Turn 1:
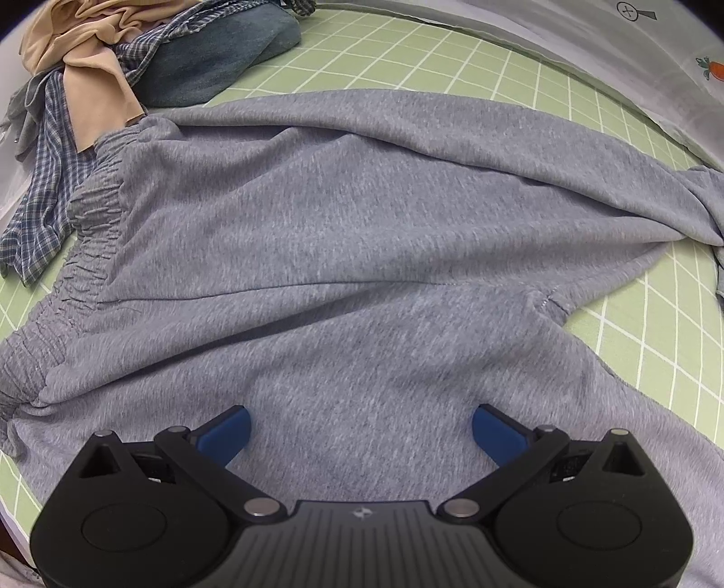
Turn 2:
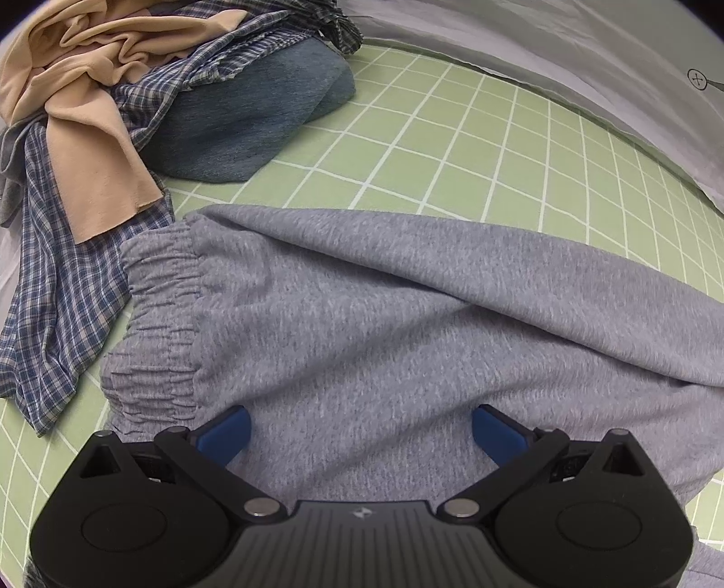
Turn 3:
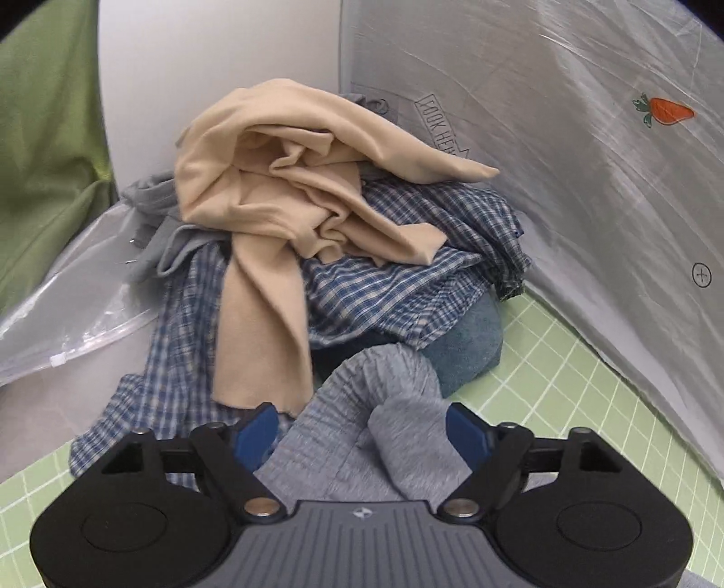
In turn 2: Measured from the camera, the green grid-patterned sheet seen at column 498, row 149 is 22.1 cm away.
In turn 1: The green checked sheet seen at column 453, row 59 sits 25.4 cm from the camera.
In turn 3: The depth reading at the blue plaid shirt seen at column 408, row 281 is 24.5 cm.
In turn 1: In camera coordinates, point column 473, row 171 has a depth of 19.3 cm.
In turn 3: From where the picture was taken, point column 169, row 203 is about 29.1 cm away.
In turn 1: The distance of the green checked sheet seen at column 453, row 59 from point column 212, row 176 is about 26.9 cm.
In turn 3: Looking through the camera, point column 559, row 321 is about 37.3 cm away.
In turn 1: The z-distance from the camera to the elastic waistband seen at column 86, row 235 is 16.8 cm.
